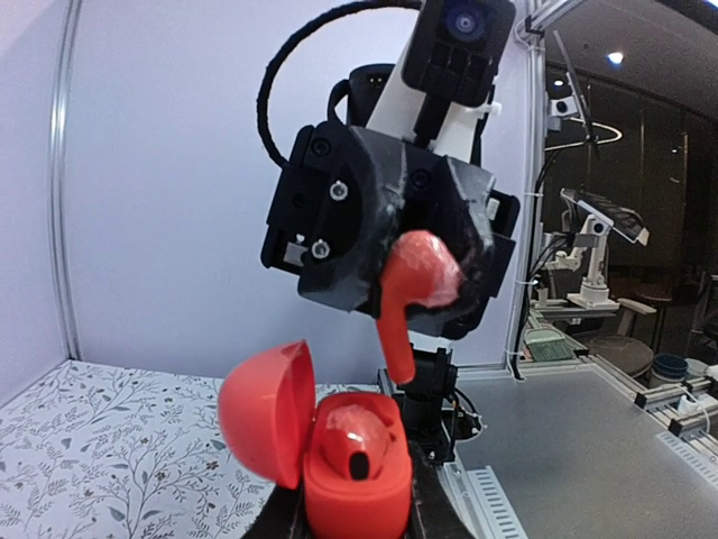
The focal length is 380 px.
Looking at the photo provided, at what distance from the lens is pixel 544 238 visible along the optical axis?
722 mm

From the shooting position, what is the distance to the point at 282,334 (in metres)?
0.758

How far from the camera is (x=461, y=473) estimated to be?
460 millimetres

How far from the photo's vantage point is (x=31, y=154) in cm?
58.2

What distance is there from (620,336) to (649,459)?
163.9cm

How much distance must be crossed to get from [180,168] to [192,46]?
0.256 m

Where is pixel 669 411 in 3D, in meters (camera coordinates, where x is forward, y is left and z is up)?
(0.538, -0.617, -0.289)

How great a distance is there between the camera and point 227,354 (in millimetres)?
762

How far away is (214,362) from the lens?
765 mm

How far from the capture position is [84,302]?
728 mm

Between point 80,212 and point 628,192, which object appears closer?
point 80,212

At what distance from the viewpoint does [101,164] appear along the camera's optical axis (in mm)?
675

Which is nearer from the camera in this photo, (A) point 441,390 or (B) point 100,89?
(A) point 441,390

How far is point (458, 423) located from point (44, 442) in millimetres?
668

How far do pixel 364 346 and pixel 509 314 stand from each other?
1.048ft

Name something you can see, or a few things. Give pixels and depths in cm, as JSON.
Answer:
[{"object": "red earbud", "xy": [423, 270], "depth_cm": 7.1}, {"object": "red charging case", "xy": [357, 500], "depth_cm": 5.5}]

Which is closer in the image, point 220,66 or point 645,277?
point 220,66

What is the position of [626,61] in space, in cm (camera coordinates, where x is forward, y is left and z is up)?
(287.3, -279.1, 209.0)
